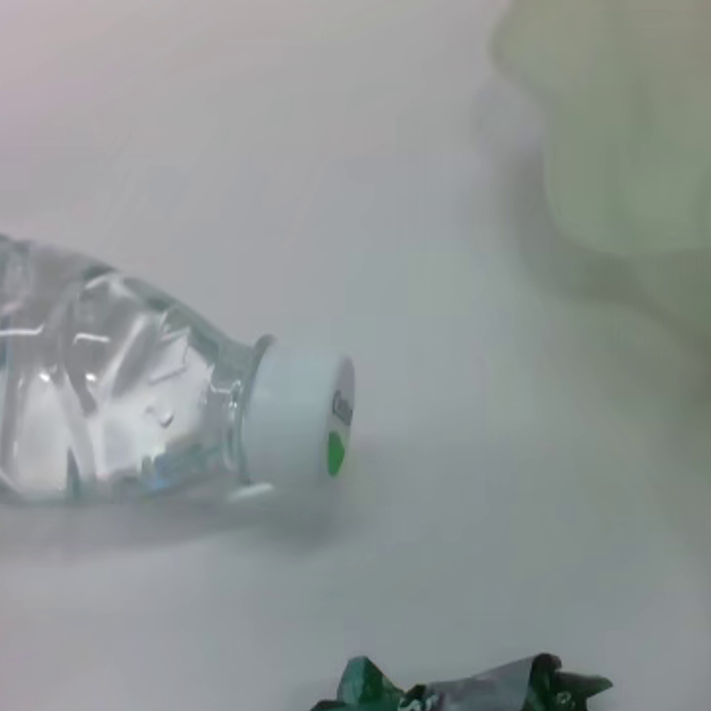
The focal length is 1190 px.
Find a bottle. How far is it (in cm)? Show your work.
Position in the image: (58, 404)
Opposite edges: (85, 504), (105, 264)
Span in the image = √((105 - 85)² + (504 - 264)²) = 241 px
Real span ≈ 5.2 cm
Distance from the camera = focal length × real span / span in the image = 1190 × 5.2 / 241 = 25.7 cm
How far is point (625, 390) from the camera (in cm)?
31.4
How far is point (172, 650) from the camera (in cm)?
25.9
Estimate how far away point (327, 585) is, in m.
0.271
